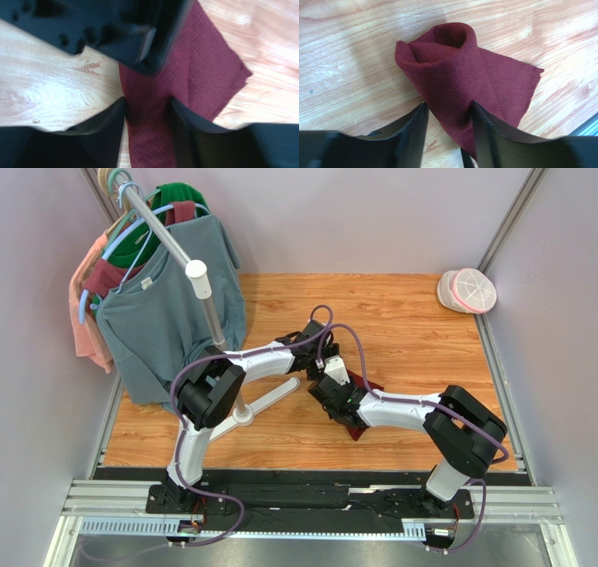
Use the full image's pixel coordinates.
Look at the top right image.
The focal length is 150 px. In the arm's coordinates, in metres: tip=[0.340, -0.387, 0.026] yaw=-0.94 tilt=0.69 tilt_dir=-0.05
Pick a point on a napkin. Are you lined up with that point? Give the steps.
Napkin: at (453, 70)
Going straight down, the gripper lands at: (450, 104)
Offset right in the image ≈ -0.008 m
Offset up in the image ≈ 0.040 m
Image right, in the arm's axes = (cos(yaw), sin(yaw)) = (cos(-0.94), sin(-0.94)) = (0.590, -0.808)
Image up, in the arm's axes = (-sin(yaw), cos(yaw)) = (0.808, 0.590)
Move = offset right · image right + offset up · image up = -0.008 · (0.590, -0.808) + 0.040 · (0.808, 0.590) = (0.028, 0.030) m
Target = tip + move = (0.340, -0.387) + (0.028, 0.030) = (0.368, -0.357) m
Distance to move = √(0.028² + 0.030²) = 0.041 m
Lined up (within 0.02 m)? 0.041 ≥ 0.02, so no
